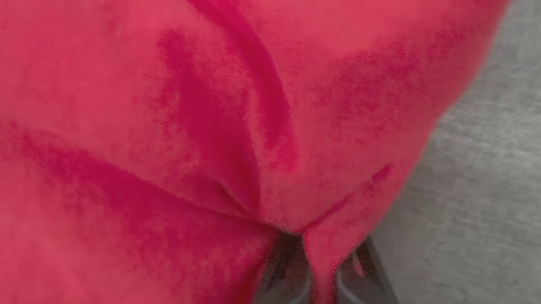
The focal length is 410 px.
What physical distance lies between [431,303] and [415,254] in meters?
0.012

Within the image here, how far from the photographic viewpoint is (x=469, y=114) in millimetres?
89

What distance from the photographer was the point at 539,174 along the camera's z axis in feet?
0.281

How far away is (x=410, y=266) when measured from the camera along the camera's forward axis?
92 millimetres

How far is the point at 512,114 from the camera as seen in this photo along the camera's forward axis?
8.7 centimetres

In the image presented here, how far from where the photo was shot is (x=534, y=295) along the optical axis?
8.6cm

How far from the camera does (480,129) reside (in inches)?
3.49

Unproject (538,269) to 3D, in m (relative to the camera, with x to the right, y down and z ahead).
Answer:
(0.059, 0.026, 0.085)

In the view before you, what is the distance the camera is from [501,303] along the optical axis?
87mm

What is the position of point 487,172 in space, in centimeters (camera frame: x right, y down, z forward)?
(4.8, 0.5, 8.8)

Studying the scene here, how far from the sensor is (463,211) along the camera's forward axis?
89 millimetres

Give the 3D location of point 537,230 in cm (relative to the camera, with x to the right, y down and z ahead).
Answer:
(5.9, 1.7, 8.5)

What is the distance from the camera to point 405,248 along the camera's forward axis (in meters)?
0.092
